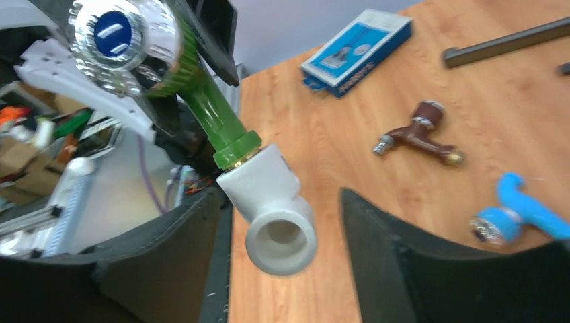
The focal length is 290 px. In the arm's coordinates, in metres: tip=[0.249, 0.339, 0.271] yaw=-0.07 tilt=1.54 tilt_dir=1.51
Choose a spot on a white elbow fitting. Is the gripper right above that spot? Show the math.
White elbow fitting: pixel (272, 209)
Where the gripper would land: (270, 194)
Offset right in the picture ≈ 0.004 m
Offset up in the picture ≈ -0.013 m
Picture right, in the arm's axes = (cos(yaw), sin(yaw)) = (cos(-0.07), sin(-0.07)) = (0.998, -0.070)
Picture up, in the arm's axes = (-sin(yaw), cos(yaw)) = (0.070, 0.998)
Move = offset right × picture right + offset up × picture up = 0.004 × (0.998, -0.070) + (-0.013) × (0.070, 0.998) = (0.003, -0.013) m
New position = tip + move = (0.249, 0.339) + (0.003, -0.013) = (0.252, 0.326) m
Distance to move = √(0.003² + (-0.013)²) = 0.013 m
Lined up (within 0.02 m)? 0.013 < 0.02, so yes
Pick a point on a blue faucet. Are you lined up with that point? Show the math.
Blue faucet: pixel (517, 209)
Where the gripper would land: (270, 194)
Offset right in the picture ≈ 0.179 m
Offset up in the picture ≈ 0.064 m (measured parallel to the ground, though from here the point appears below the landing spot)
Picture right, in the arm's axes = (cos(yaw), sin(yaw)) = (cos(-0.07), sin(-0.07)) = (0.998, -0.070)
Picture up, in the arm's axes = (-sin(yaw), cos(yaw)) = (0.070, 0.998)
Move = offset right × picture right + offset up × picture up = 0.179 × (0.998, -0.070) + 0.064 × (0.070, 0.998) = (0.183, 0.051) m
New position = tip + move = (0.249, 0.339) + (0.183, 0.051) = (0.432, 0.390) m
Distance to move = √(0.183² + 0.051²) = 0.190 m
Lined up (within 0.02 m)? 0.190 ≥ 0.02, so no
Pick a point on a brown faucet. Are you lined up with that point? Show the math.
Brown faucet: pixel (417, 134)
Where the gripper would land: (270, 194)
Offset right in the picture ≈ 0.115 m
Offset up in the picture ≈ 0.193 m
Picture right, in the arm's axes = (cos(yaw), sin(yaw)) = (cos(-0.07), sin(-0.07)) = (0.998, -0.070)
Picture up, in the arm's axes = (-sin(yaw), cos(yaw)) = (0.070, 0.998)
Move = offset right × picture right + offset up × picture up = 0.115 × (0.998, -0.070) + 0.193 × (0.070, 0.998) = (0.128, 0.185) m
New position = tip + move = (0.249, 0.339) + (0.128, 0.185) = (0.377, 0.524) m
Distance to move = √(0.128² + 0.185²) = 0.225 m
Lined up (within 0.02 m)? 0.225 ≥ 0.02, so no
